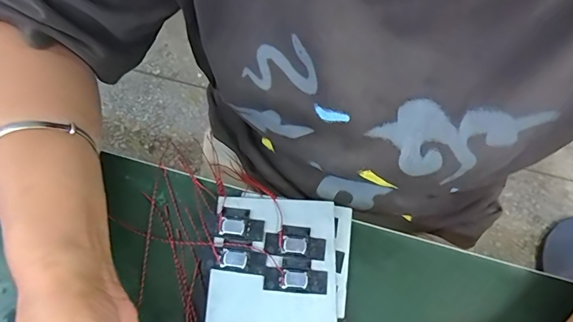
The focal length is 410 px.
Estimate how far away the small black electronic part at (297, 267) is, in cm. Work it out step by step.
Endpoints: (260, 272), (327, 277)
True span ≈ 4.2 cm
Span in the image = √((327 − 260)² + (277 − 272)²) = 67 px
Distance from the camera = focal length × true span / span in the image = 410 × 4.2 / 67 = 25.7 cm
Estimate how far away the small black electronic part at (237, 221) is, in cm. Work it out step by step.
Endpoints: (215, 235), (263, 234)
True span ≈ 3.2 cm
Span in the image = √((263 − 215)² + (235 − 234)²) = 48 px
Distance from the camera = focal length × true span / span in the image = 410 × 3.2 / 48 = 27.3 cm
